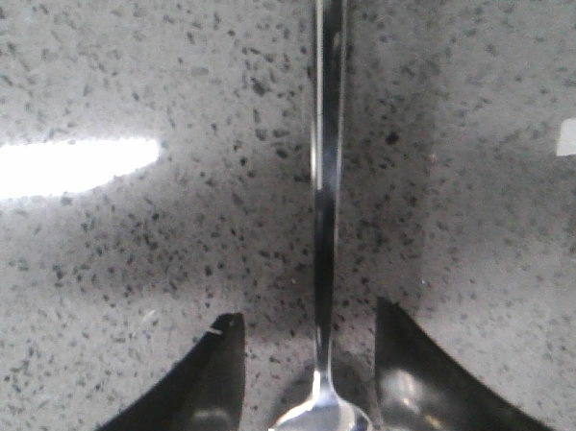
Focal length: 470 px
Operator: My fingers vs the spoon at pixel <323, 429>: how far apart, left to right?
Robot: Probably 0.3 cm right.
Operator: My camera shows the spoon at pixel <323, 429>; should I move up or down in this frame to point straight at it?
Robot: Down, in the camera frame.
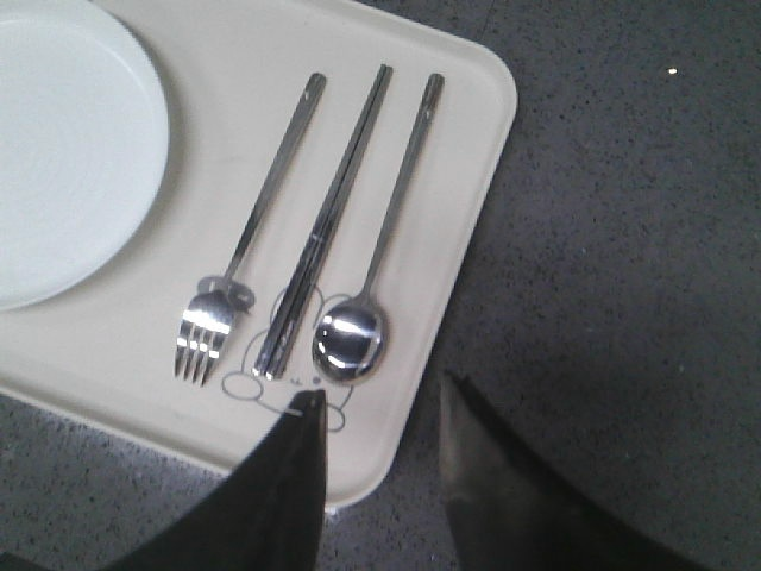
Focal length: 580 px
Operator: My fingers vs the fork at pixel <207, 324>: how far apart, left to right?
Robot: Probably 9.3 cm left.
